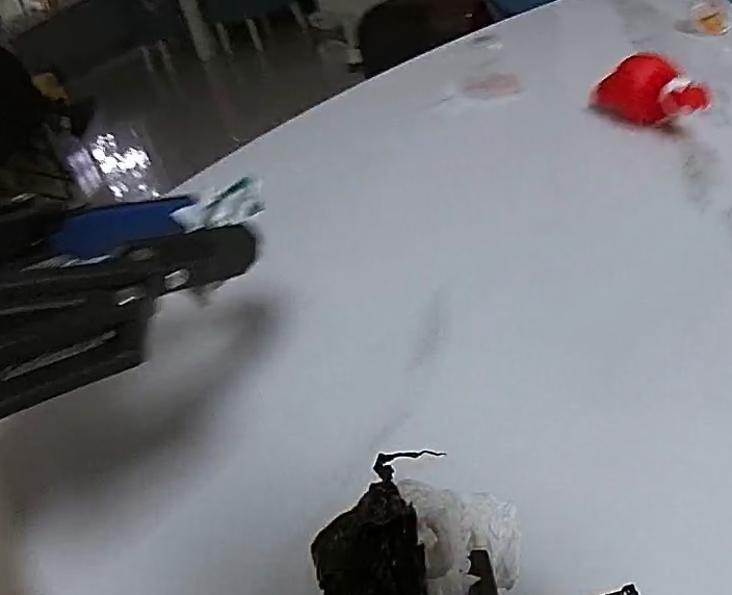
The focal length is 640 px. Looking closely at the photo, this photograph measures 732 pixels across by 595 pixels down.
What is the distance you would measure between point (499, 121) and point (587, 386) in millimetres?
263

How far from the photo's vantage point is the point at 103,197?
2.655m

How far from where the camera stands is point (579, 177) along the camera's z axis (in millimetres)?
351

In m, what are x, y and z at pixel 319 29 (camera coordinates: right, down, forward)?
(-0.258, -1.439, 3.230)

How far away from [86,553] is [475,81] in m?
0.449

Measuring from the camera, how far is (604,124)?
1.316 ft

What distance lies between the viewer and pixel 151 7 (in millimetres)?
3966

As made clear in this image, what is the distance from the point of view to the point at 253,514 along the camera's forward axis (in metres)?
0.226

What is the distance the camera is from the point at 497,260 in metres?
0.307

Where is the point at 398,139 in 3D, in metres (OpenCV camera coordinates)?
(0.022, -0.113, 0.452)

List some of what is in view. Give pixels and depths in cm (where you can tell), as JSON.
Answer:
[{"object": "black plastic bag", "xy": [386, 588], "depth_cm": 9.7}, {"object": "wrapper", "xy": [230, 208]}]

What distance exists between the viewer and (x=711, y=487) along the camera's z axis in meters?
0.182

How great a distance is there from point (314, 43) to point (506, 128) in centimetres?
325.4

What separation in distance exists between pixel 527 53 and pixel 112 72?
4271 mm

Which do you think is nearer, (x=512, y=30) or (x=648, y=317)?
(x=648, y=317)

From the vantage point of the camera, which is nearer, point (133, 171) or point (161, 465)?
point (161, 465)

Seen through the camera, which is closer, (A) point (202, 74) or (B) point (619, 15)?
(B) point (619, 15)

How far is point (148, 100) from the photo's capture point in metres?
3.696
